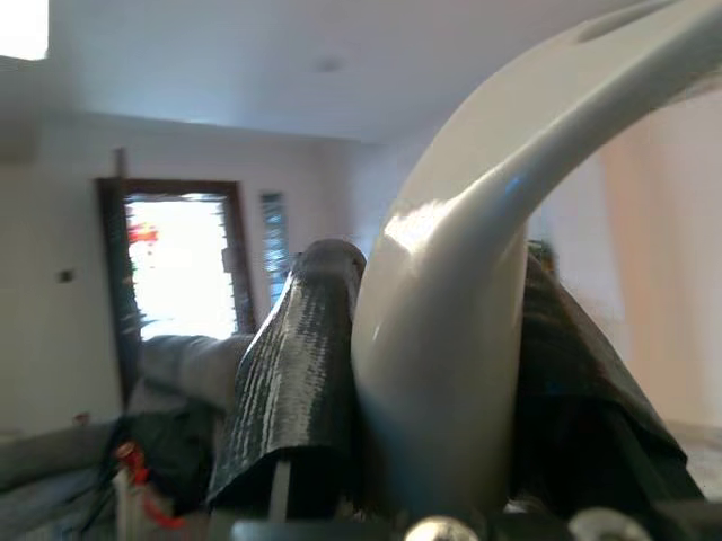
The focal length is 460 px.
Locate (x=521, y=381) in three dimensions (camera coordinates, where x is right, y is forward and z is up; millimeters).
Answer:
(21, 59, -15)

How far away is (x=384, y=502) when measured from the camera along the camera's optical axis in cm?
6.2

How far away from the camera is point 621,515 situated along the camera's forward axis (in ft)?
0.216

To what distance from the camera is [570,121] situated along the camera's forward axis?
6.3 centimetres

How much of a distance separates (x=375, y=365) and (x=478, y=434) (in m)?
0.016

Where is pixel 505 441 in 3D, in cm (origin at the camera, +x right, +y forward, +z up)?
(2.0, 6.0, -2.4)

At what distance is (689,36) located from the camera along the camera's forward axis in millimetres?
61

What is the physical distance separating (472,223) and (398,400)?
2.6 cm

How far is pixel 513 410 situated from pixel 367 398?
2.0cm

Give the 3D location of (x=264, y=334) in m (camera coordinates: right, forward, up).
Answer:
(-0.014, 0.068, -0.010)

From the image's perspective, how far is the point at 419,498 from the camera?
0.060 meters

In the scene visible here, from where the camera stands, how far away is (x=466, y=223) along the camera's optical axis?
63 millimetres

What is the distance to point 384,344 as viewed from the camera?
0.056 meters

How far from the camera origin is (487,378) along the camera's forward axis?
0.056m

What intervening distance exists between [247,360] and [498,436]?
0.119 ft

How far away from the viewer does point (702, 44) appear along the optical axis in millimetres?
61
